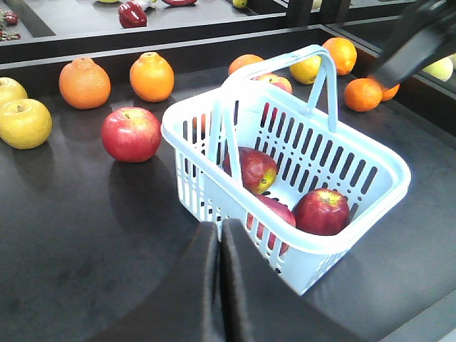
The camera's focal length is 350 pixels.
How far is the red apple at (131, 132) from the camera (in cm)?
57.9
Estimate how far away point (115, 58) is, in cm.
75.0
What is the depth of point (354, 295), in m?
0.44
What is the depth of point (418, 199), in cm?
58.4
